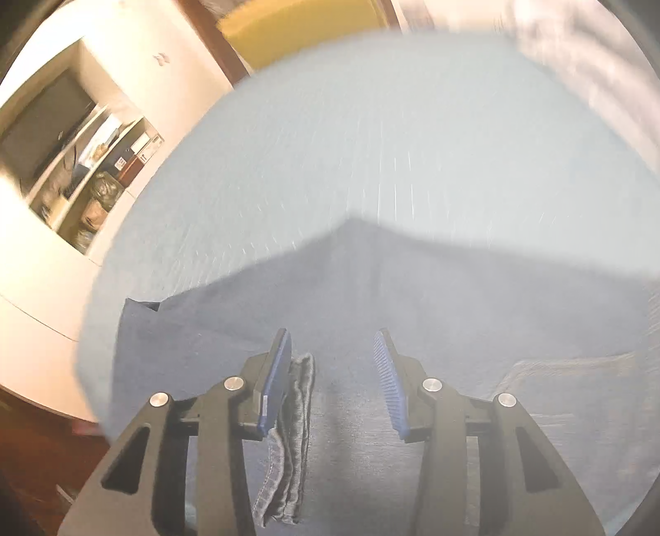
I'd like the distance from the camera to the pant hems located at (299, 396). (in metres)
Approximately 0.170 m.

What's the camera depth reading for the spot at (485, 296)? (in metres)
I'd say 0.164 m.

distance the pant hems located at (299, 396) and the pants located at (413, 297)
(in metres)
About 0.114 m apart.

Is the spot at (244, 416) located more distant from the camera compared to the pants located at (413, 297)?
no

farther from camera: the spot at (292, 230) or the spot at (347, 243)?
My answer is the spot at (292, 230).

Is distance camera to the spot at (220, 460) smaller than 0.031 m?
no

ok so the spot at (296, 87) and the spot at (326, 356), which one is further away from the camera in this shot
Probably the spot at (296, 87).

